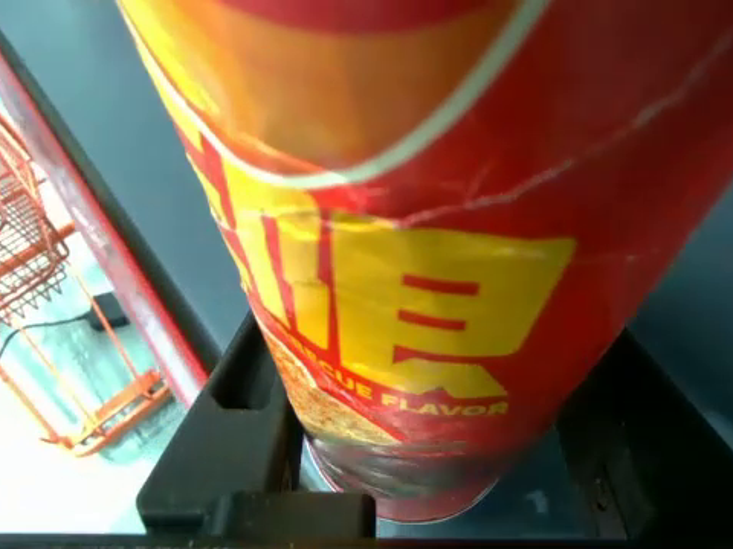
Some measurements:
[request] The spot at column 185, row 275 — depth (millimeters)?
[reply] 226
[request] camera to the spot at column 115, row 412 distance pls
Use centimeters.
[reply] 118.5
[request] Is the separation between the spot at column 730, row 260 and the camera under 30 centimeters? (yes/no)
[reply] yes
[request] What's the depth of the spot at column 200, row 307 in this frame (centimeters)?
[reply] 21.7
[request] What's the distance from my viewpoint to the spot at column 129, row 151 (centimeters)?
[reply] 27.8
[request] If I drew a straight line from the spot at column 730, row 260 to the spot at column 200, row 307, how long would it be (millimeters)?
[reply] 219
